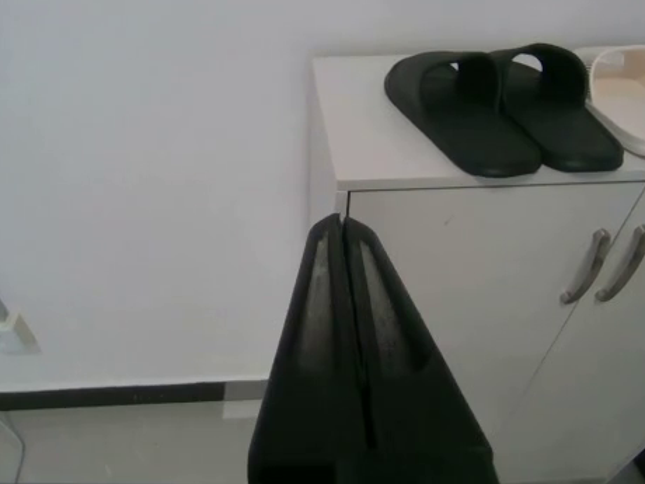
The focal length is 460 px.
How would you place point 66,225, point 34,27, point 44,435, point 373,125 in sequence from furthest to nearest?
point 44,435, point 66,225, point 34,27, point 373,125

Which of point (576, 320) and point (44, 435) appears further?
point (44, 435)

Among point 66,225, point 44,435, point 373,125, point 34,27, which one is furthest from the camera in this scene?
point 44,435

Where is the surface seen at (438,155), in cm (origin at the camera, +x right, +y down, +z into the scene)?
(8.0, -6.1, 32.8)

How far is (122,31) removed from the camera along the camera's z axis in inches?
18.00

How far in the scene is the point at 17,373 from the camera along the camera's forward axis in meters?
0.767

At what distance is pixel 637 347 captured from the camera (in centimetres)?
47.0

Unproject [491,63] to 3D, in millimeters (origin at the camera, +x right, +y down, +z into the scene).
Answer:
(130, -138, 364)

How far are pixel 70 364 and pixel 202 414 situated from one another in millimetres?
250

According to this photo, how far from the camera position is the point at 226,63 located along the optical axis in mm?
488

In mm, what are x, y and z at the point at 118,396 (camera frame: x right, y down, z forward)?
(-378, 285, 825)

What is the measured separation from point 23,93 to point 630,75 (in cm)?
59.3

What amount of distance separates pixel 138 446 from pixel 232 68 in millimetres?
672

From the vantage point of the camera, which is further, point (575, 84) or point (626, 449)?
point (626, 449)

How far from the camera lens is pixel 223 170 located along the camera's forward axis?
564 millimetres

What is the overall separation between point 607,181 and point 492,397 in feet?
0.915

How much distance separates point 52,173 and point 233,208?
220mm

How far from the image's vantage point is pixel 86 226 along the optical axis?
0.592 metres

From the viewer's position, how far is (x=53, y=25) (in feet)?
1.465

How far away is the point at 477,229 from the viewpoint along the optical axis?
0.339 metres

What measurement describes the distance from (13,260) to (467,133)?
60.9 centimetres

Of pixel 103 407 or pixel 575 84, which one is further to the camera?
pixel 103 407

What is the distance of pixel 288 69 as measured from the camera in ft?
1.640
